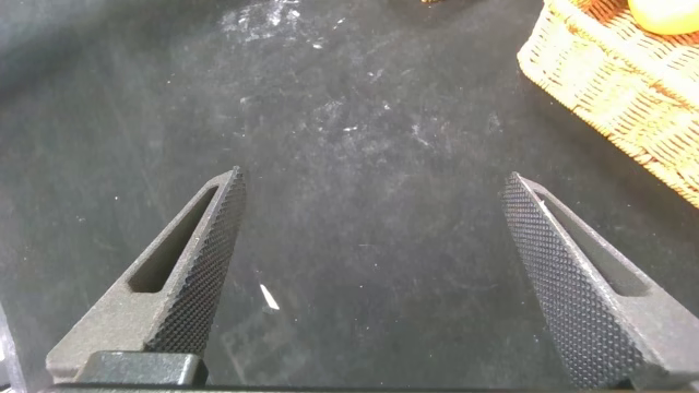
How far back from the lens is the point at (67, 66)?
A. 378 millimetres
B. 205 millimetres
A. 378 millimetres
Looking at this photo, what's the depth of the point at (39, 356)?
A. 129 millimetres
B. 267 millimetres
B. 267 millimetres
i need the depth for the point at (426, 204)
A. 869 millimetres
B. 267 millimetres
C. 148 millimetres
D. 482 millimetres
B. 267 millimetres
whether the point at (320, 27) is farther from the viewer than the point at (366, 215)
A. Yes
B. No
A. Yes
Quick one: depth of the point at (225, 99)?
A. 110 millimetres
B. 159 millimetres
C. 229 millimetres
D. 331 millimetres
D. 331 millimetres
